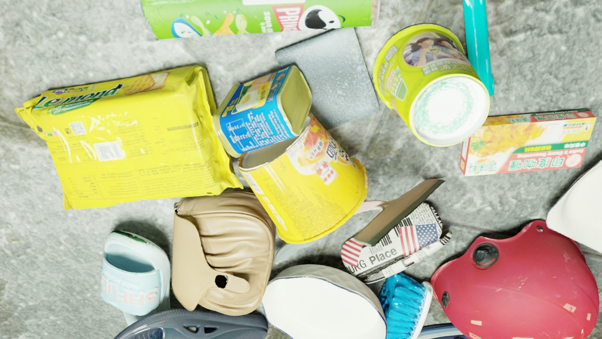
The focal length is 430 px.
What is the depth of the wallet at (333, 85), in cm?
52.6
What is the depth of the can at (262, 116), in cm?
48.8
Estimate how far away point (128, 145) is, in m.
0.493
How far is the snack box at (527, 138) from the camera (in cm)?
57.1
